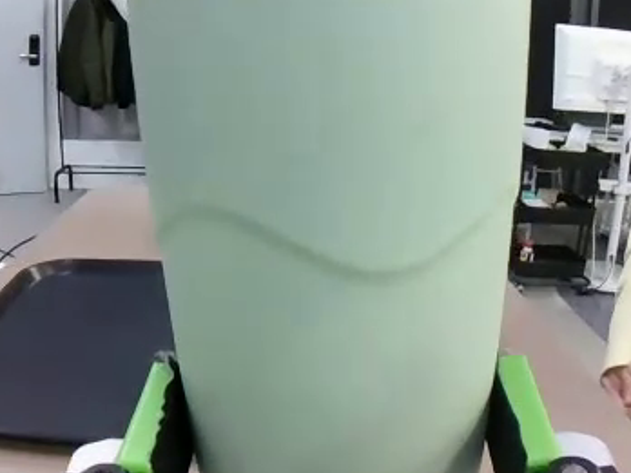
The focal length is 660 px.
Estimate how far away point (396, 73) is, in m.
0.09
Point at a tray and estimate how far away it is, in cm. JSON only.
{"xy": [51, 363], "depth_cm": 50.2}
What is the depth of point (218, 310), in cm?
10.8
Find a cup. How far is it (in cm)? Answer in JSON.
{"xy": [332, 86], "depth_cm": 9.0}
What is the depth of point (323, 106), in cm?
9.1
